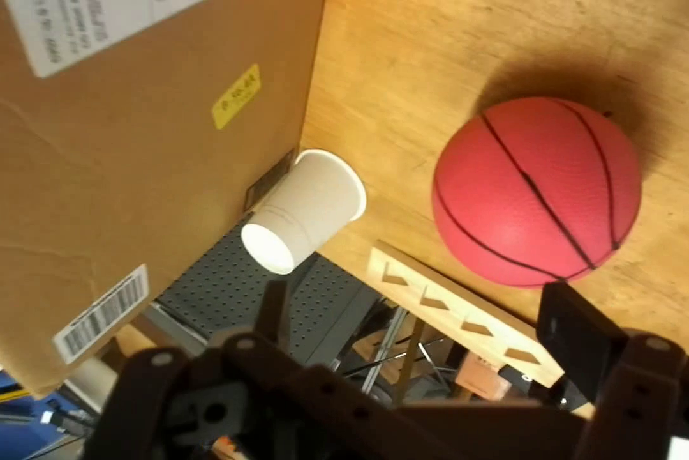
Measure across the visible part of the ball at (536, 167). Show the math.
True size: about 11.0 cm
Opposite edges: (536, 97), (536, 286)
Size in the image = 286 - 97 = 189 px
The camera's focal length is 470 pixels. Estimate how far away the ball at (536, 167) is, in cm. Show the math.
Distance from the camera = focal length * true size / size in the image = 470 * 11.0 / 189 = 27.4 cm
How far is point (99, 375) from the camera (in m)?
1.287
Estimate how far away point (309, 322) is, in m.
1.178
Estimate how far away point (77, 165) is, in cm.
23.2
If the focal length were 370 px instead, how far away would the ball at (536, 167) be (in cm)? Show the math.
Distance from the camera = focal length * true size / size in the image = 370 * 11.0 / 189 = 21.5 cm
